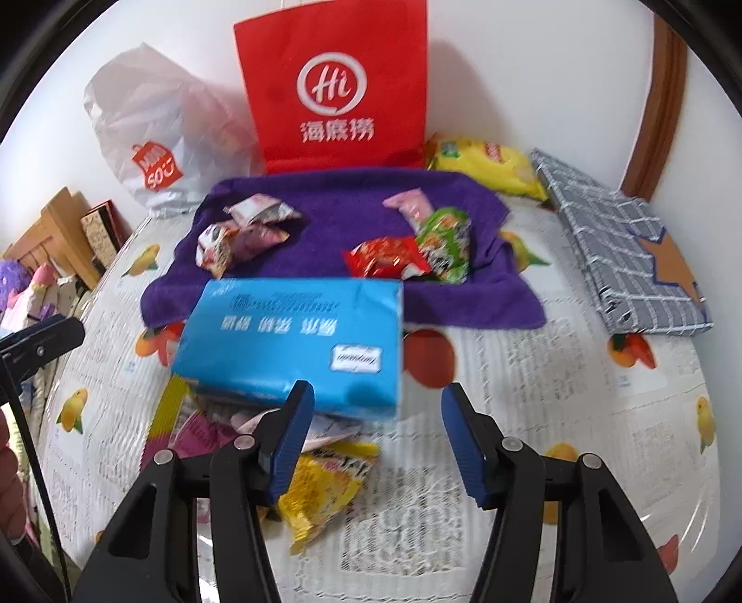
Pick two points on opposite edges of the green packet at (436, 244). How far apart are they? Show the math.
Real size ~ 4.8 cm
Edge pixels: (416, 244), (468, 246)
Apparent size = sqrt((468 - 416)**2 + (246 - 244)**2) = 52 px
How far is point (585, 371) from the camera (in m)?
0.201
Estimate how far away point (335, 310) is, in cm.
17.4
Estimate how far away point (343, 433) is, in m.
0.163
